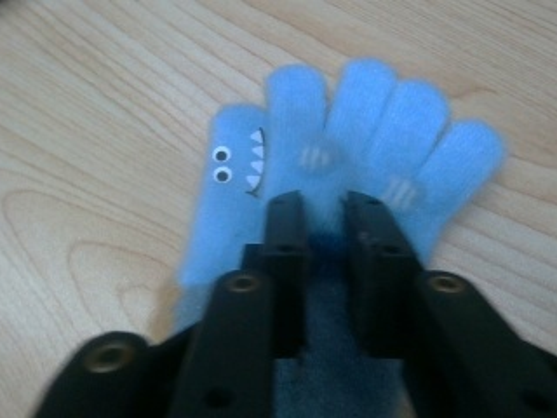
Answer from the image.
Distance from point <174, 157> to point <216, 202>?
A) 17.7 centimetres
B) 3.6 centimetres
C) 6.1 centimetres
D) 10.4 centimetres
B

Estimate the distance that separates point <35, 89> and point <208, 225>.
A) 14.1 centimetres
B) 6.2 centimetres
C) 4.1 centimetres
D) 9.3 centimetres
D

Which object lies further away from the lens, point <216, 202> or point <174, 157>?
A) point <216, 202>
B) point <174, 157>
B

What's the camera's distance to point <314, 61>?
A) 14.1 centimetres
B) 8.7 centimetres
A

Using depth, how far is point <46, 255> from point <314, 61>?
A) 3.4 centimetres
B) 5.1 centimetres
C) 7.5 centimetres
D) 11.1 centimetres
D

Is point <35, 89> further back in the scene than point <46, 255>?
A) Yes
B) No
A

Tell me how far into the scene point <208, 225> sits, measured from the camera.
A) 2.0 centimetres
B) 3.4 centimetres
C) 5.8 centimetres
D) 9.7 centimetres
D

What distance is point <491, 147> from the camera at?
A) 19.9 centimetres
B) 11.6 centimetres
B

